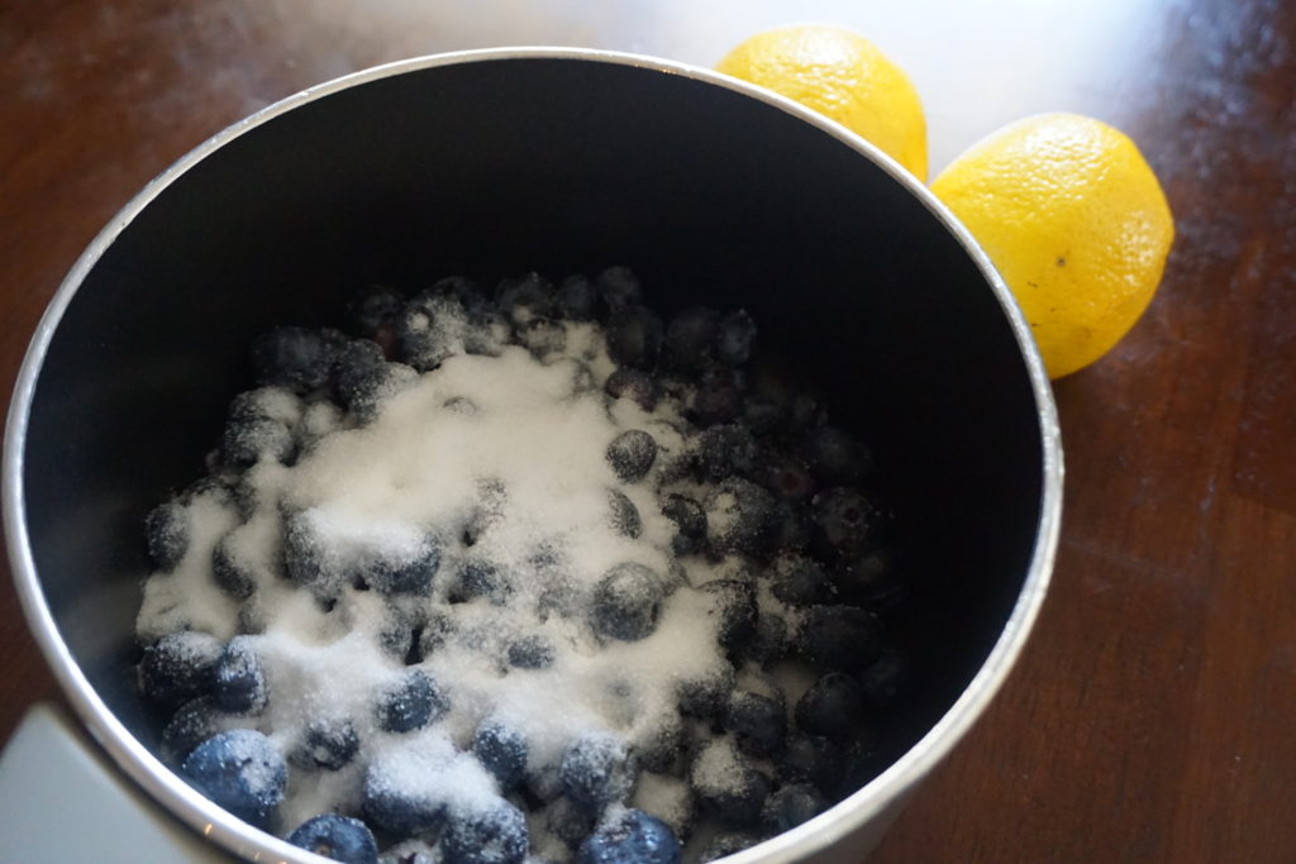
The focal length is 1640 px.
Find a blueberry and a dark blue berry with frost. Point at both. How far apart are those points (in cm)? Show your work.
Blueberry: at (238, 773), depth ≈ 28.3 cm
Dark blue berry with frost: at (627, 602), depth ≈ 31.1 cm
Difference in the image plane ≈ 7.2 cm
Depth difference = 31.1 - 28.3 = 2.8 cm
Distance = sqrt(difference in the image plane^2 + depth difference^2) = sqrt(7.2^2 + 2.8^2) = 7.7 cm
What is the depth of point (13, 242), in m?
0.39
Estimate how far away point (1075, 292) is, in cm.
34.6
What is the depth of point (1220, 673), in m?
0.34
